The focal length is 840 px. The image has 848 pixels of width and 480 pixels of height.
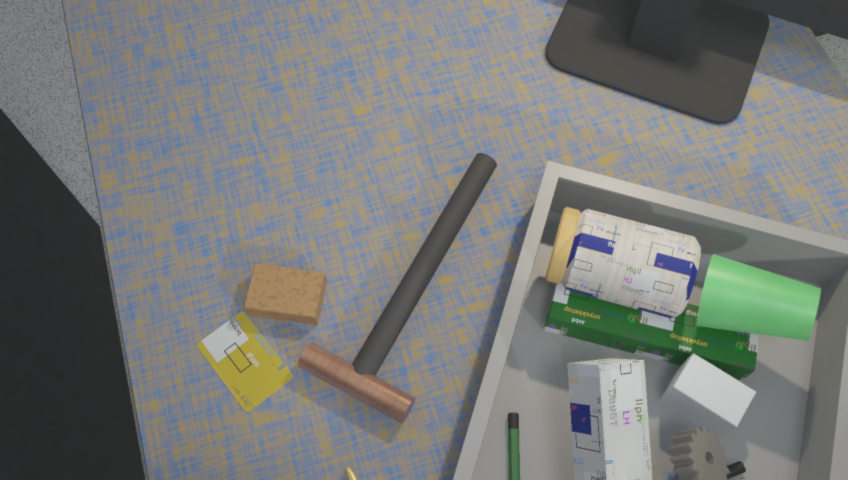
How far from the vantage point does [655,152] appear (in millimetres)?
884

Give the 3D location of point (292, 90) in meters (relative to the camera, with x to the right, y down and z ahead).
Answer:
(-0.145, -0.164, 0.923)

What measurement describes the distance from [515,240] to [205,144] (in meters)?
0.345

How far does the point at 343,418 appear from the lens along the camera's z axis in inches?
30.34

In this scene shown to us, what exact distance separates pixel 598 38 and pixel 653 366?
14.76 inches

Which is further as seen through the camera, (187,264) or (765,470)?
(187,264)

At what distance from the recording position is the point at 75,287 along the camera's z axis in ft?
4.978

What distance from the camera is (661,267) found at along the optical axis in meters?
0.707

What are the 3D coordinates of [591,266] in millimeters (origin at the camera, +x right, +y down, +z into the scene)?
(143, 23, 718)

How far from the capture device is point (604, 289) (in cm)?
72.6

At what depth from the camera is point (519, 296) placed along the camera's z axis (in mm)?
738

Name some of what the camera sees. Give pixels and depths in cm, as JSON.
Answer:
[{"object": "gear", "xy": [698, 455], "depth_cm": 67.2}, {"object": "jar", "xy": [624, 262], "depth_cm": 71.2}]

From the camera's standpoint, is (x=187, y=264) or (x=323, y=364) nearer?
(x=323, y=364)

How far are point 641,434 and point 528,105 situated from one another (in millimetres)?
398

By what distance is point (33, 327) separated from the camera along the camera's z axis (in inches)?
49.44

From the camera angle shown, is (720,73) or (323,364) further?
(720,73)

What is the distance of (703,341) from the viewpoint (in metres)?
0.754

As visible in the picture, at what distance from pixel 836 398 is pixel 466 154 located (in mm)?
417
